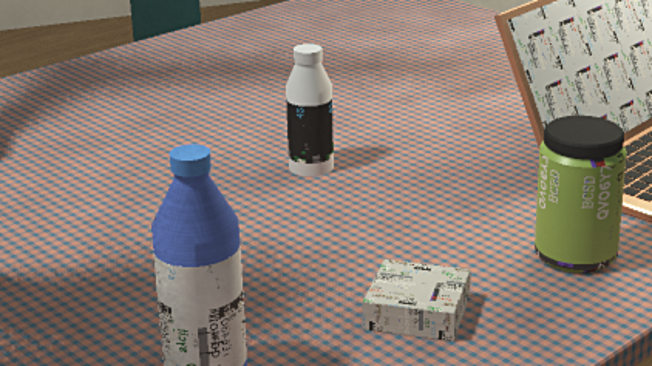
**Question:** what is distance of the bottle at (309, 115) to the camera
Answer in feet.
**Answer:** approx. 4.2 feet

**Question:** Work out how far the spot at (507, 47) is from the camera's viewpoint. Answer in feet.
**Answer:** approx. 4.1 feet

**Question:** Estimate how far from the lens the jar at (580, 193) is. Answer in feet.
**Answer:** approx. 3.5 feet

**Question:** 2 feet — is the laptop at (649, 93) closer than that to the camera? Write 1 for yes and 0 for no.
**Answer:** 0

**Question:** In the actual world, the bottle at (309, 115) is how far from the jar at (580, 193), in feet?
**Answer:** approx. 1.1 feet

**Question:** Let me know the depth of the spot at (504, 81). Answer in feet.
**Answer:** approx. 5.1 feet

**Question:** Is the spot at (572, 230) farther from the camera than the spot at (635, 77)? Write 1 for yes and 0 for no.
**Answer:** 0

